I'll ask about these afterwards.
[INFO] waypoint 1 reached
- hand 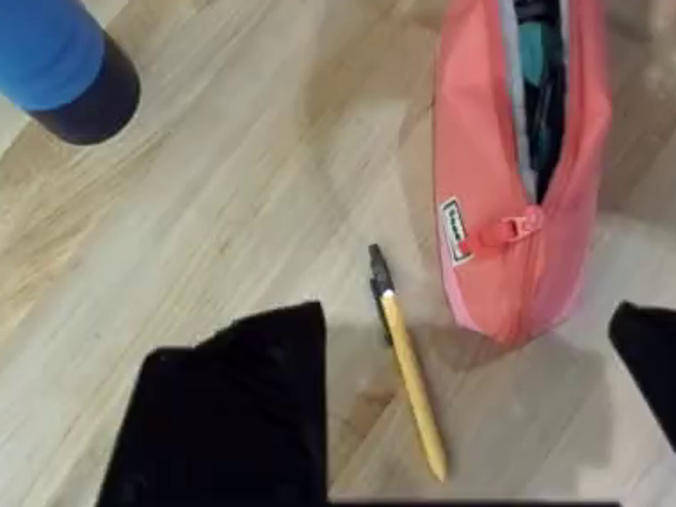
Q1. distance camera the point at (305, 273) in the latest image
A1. Around 41.6 cm.

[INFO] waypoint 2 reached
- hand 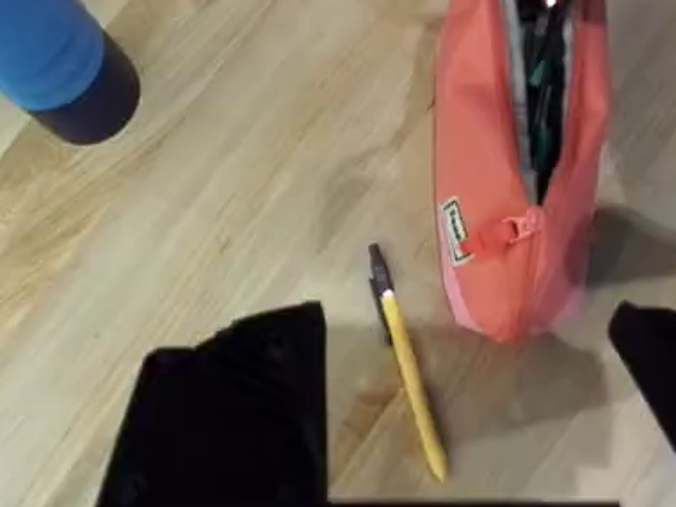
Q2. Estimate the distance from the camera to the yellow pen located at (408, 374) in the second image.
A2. The yellow pen located at (408, 374) in the second image sits about 38.7 cm away.

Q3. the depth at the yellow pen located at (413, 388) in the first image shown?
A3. Approximately 38.5 cm.

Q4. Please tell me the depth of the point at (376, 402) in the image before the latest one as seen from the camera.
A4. The depth is 39.4 cm.

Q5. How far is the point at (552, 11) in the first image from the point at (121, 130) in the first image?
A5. Straight line: 28.8 cm.

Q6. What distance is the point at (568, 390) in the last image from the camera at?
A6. 38.6 cm or so.

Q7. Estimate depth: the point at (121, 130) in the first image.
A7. Estimated at 45.0 cm.

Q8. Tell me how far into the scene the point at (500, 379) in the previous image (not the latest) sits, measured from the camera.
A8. The point at (500, 379) in the previous image (not the latest) sits about 39.1 cm away.

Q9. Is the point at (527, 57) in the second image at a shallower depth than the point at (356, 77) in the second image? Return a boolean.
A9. True

